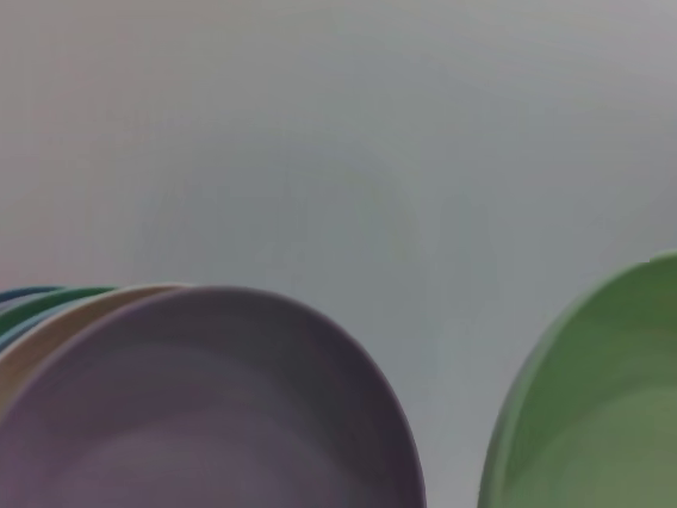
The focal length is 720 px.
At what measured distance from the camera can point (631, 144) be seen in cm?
60.0

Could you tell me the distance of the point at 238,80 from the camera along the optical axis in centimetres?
48.2

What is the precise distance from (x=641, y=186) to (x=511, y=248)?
0.14 metres

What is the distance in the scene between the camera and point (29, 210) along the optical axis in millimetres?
434

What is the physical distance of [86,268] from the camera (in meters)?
0.45

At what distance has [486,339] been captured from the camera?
0.55 m

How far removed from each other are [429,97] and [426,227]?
0.10 meters

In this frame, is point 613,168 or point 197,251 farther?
point 613,168

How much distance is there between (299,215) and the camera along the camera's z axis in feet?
1.62

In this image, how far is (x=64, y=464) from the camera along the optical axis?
265 mm

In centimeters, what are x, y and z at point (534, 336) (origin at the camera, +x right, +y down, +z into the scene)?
(15.1, 6.4, 56.2)

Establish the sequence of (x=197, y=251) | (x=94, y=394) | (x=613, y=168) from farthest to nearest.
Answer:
(x=613, y=168) > (x=197, y=251) > (x=94, y=394)

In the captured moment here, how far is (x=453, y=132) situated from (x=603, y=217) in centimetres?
14.9

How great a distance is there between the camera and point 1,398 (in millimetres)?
258

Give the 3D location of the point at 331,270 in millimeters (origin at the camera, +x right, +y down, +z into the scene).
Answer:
(-5, 11, 503)

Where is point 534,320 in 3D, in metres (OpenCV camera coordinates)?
(0.151, 0.051, 0.562)

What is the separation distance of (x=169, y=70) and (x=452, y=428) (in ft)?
1.04

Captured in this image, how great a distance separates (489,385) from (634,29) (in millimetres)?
319

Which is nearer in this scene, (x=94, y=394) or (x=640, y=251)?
(x=94, y=394)

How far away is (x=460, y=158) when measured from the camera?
543 millimetres

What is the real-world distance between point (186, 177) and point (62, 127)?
0.258 ft

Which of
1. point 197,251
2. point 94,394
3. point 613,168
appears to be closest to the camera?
point 94,394
